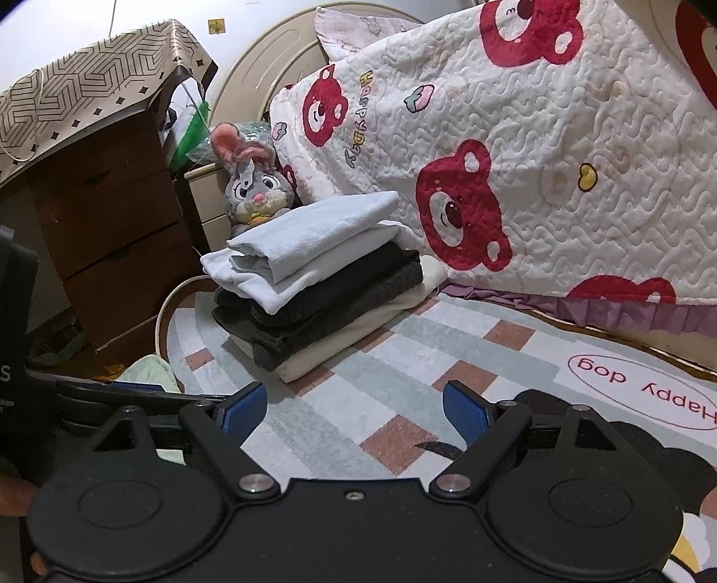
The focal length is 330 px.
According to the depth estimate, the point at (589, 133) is 33.0 centimeters from the camera.
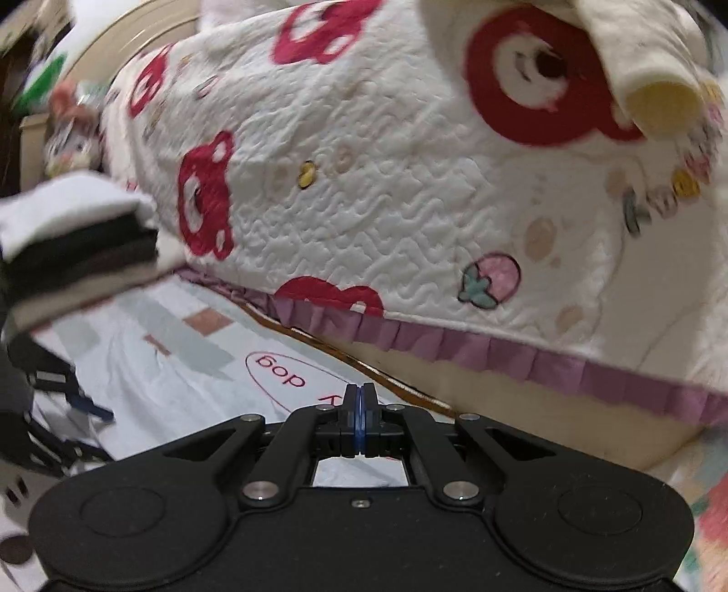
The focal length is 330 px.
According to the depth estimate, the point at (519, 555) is 3.8 centimeters from the camera.
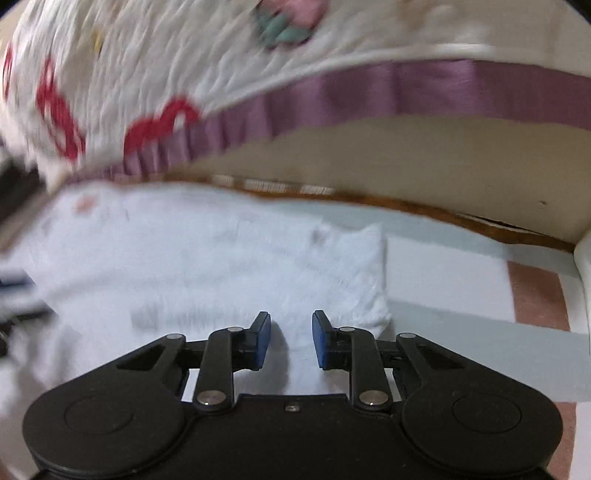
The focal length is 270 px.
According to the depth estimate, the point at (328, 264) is 20.9 centimeters from the camera.
